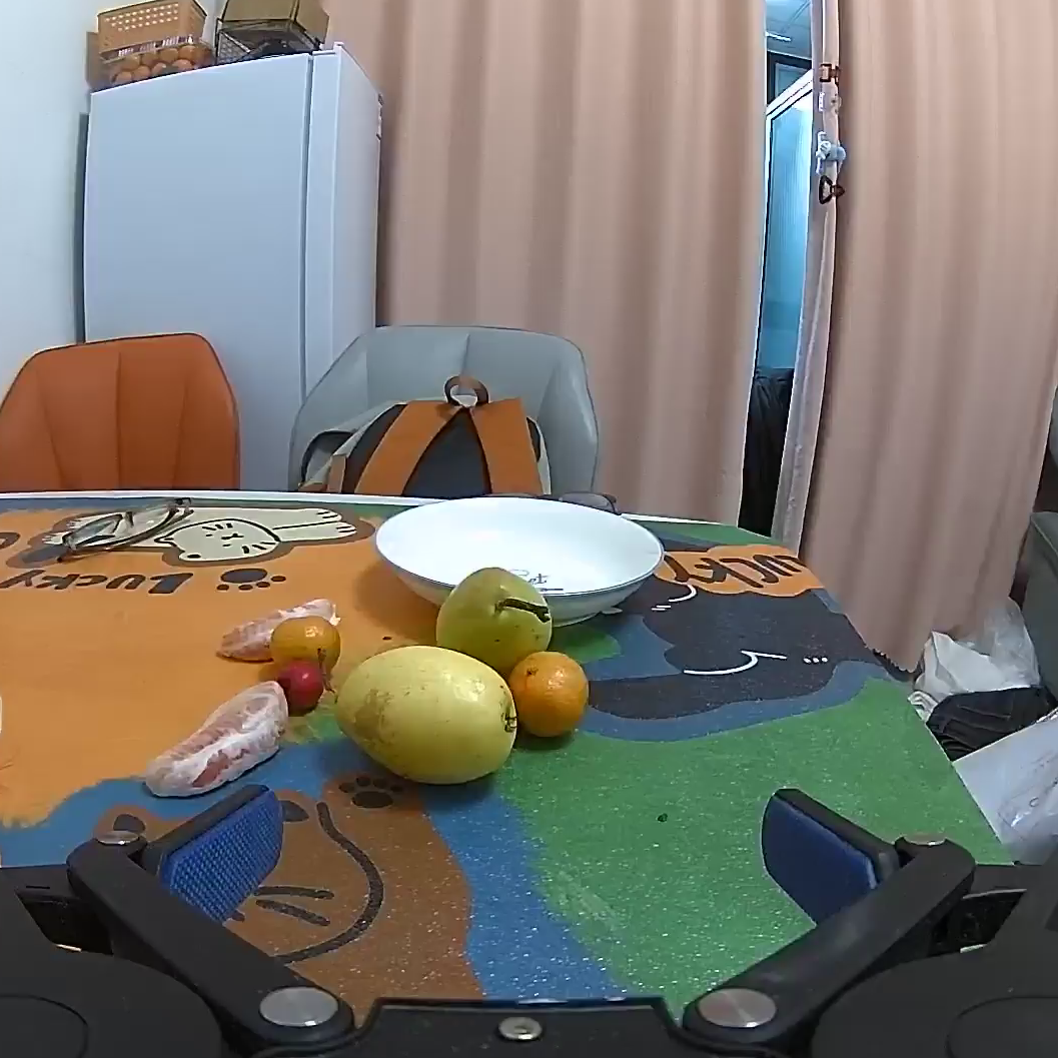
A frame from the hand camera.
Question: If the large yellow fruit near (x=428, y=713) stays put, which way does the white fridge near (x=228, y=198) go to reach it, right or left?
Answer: right

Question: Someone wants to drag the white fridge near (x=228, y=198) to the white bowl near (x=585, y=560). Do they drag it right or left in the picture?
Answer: right

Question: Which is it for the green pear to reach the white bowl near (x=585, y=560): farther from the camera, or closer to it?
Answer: farther

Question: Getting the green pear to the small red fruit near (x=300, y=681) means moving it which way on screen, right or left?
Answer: left

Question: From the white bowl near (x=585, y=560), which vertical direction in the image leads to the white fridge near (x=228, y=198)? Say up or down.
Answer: up

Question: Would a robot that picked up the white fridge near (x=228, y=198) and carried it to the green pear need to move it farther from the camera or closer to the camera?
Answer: closer

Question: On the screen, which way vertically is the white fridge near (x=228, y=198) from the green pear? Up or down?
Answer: up

